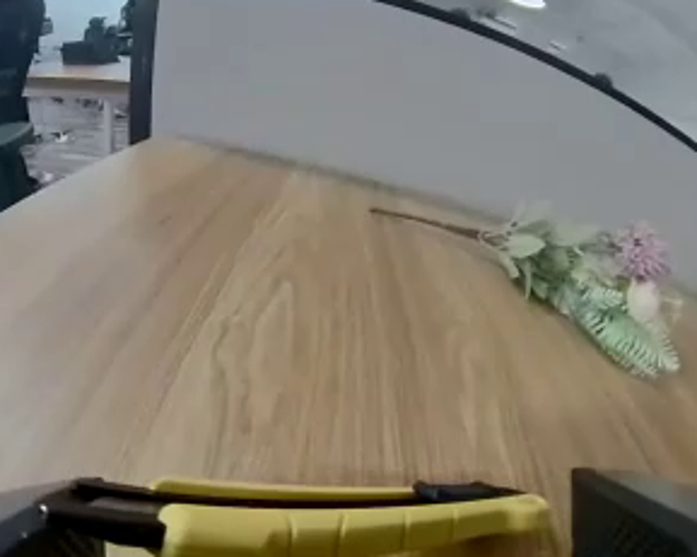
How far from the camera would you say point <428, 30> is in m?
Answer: About 0.425 m.
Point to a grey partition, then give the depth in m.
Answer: <389, 85>, 0.466 m
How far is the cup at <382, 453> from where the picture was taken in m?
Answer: Cup not found.
